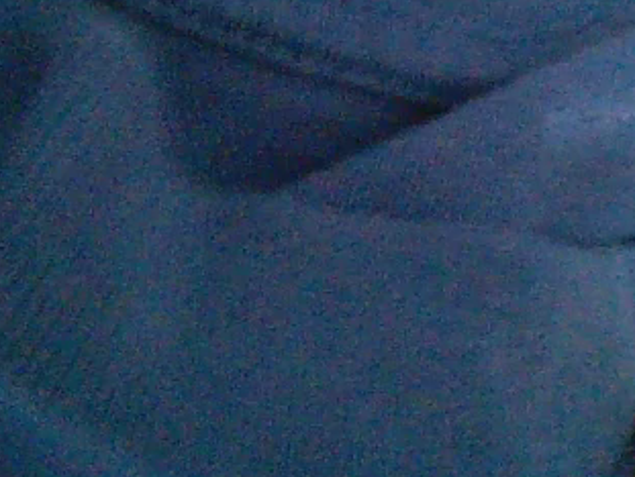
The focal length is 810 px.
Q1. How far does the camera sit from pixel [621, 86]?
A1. approx. 0.097 m

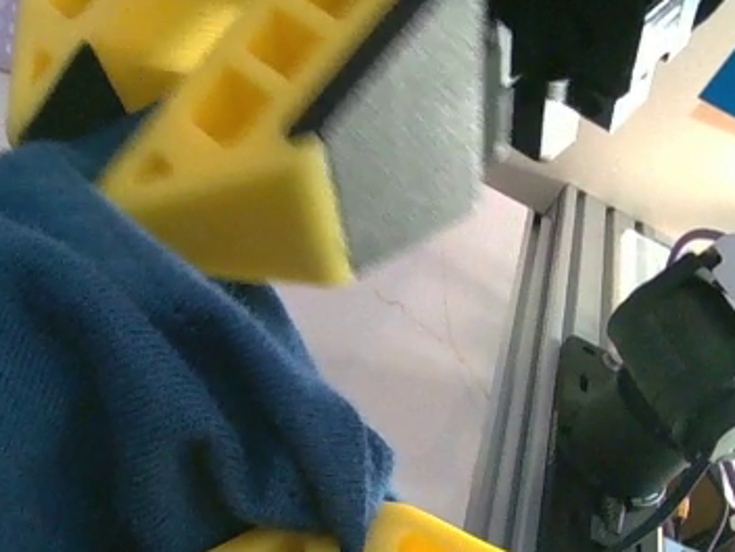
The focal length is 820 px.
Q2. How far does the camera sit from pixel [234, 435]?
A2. approx. 0.086 m

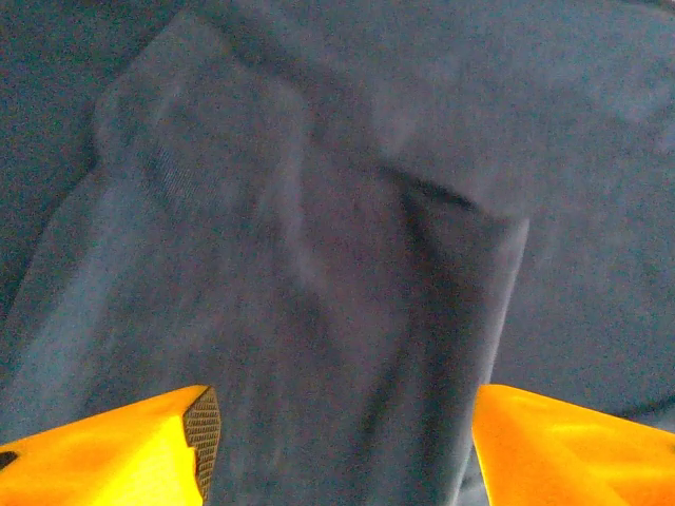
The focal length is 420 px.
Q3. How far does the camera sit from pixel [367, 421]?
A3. approx. 0.164 m

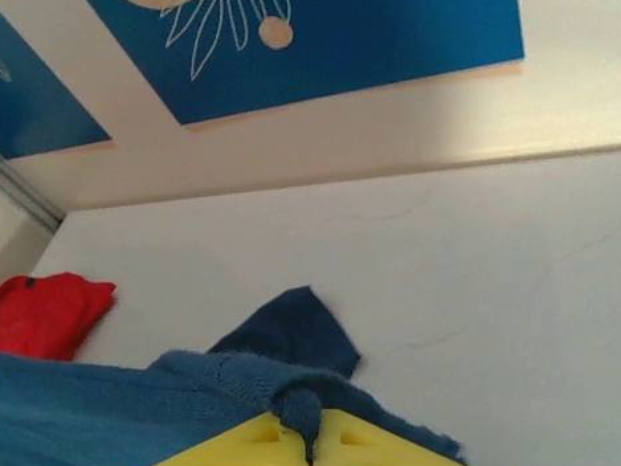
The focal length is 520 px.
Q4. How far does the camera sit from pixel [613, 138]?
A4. approx. 0.538 m

